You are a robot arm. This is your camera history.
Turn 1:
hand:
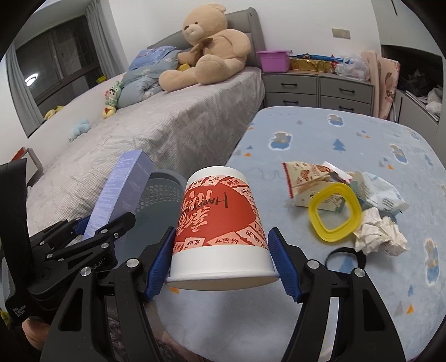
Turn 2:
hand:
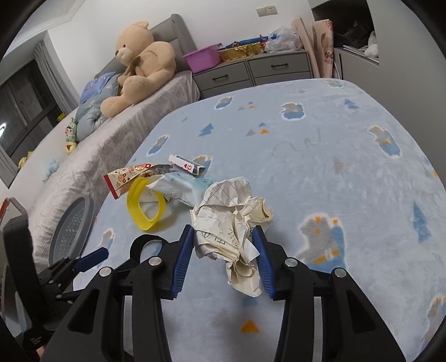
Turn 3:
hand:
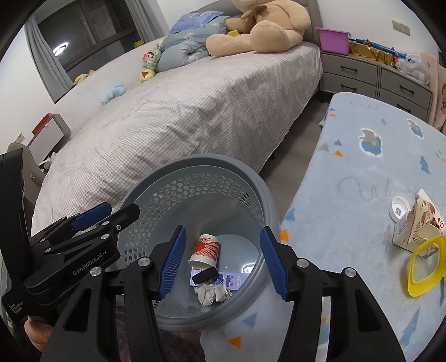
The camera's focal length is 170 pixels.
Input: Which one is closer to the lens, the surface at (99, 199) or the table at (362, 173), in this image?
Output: Pretty sure it's the table at (362, 173).
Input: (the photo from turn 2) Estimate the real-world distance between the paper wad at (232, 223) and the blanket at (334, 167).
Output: Just about 17.5 centimetres.
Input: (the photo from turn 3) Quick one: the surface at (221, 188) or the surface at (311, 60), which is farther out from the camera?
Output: The surface at (311, 60) sits farther back.
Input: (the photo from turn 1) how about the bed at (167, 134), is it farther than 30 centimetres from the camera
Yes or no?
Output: Yes
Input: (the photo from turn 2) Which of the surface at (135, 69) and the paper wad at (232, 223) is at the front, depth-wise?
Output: the paper wad at (232, 223)
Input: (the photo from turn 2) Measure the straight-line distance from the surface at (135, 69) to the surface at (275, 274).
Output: They're about 162.6 centimetres apart.
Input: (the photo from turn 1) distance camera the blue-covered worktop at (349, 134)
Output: About 35.7 centimetres.
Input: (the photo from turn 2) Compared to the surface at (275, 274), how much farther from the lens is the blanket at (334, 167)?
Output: Just about 12.9 centimetres.
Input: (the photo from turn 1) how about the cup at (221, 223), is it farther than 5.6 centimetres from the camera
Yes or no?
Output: Yes
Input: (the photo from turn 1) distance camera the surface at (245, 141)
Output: Roughly 42.2 centimetres from the viewpoint.
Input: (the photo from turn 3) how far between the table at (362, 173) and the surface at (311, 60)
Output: Approximately 97.5 centimetres.
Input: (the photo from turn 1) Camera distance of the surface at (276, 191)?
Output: Depth: 28.7 centimetres.
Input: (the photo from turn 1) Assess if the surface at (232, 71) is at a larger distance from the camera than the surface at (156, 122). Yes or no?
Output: Yes
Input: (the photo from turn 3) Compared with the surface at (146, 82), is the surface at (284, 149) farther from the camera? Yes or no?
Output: No
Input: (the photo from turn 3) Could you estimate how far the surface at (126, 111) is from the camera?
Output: The camera is 55.4 centimetres from the surface at (126, 111).
